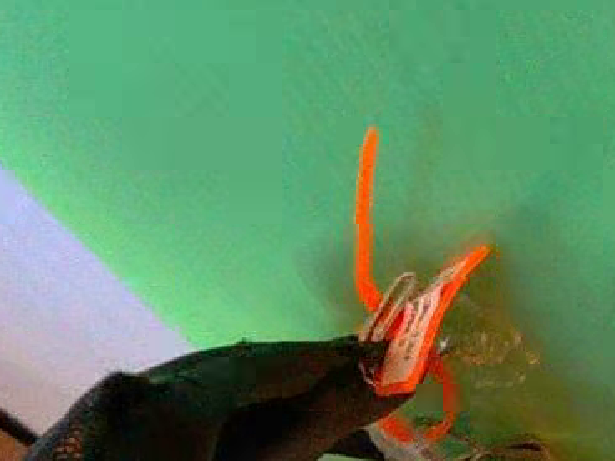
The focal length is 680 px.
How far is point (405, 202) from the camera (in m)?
0.104
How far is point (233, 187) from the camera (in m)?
0.126
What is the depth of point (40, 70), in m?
0.129
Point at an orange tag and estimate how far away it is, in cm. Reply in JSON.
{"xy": [410, 349], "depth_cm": 10.8}
